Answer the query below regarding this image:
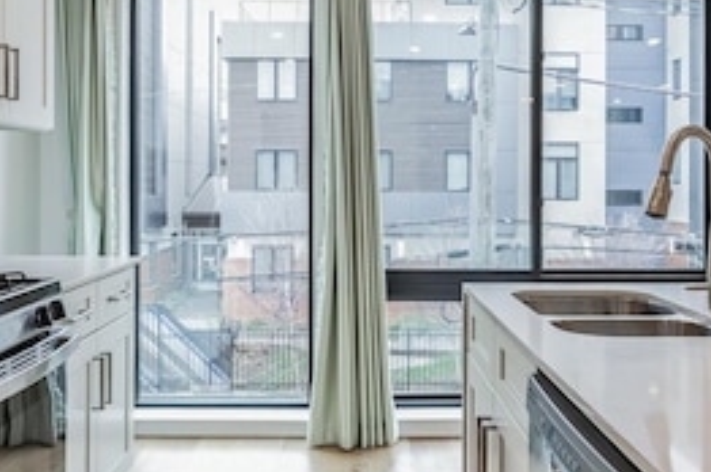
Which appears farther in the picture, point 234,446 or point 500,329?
point 234,446

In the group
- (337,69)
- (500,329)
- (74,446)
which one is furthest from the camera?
(337,69)

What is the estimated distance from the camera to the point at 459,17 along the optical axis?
13.2ft

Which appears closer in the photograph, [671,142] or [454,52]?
[671,142]

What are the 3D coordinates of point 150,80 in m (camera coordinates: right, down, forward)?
(-0.98, -0.76, 4.07)

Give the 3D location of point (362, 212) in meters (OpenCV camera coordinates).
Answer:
(0.04, -0.11, 3.77)

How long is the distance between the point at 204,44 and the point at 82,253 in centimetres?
113

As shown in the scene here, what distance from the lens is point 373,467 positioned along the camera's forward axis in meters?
3.62

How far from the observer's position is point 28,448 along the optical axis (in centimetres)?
217

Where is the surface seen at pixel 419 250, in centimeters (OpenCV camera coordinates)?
(31, 6, 411)

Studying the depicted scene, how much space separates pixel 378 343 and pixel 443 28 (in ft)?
5.01

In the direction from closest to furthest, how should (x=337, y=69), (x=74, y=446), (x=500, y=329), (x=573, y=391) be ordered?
(x=573, y=391) < (x=500, y=329) < (x=74, y=446) < (x=337, y=69)

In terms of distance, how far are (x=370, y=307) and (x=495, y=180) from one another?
0.89m

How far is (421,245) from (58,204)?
5.55ft

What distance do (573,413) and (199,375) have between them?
301 cm

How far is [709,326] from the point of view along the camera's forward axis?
6.50 ft

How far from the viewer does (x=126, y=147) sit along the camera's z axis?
12.9 feet

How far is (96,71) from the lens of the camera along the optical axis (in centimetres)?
373

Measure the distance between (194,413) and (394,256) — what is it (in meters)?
1.19

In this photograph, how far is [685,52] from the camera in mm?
4101

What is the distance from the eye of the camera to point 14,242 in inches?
153

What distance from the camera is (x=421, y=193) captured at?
4.08 meters

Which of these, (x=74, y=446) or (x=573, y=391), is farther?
(x=74, y=446)
